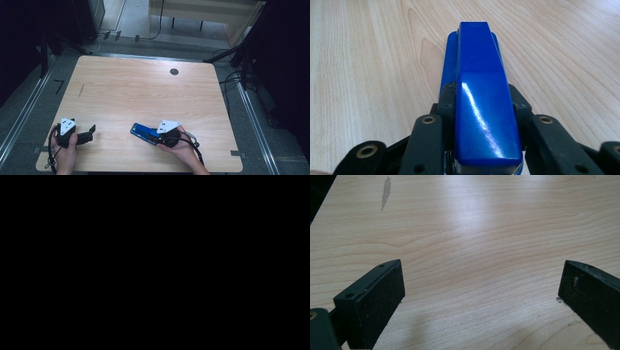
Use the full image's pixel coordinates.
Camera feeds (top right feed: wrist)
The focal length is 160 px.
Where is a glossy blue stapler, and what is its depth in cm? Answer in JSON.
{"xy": [476, 55], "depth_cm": 9.9}
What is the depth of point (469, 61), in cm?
9.5
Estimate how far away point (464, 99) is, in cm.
7.7
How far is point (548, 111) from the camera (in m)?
0.127
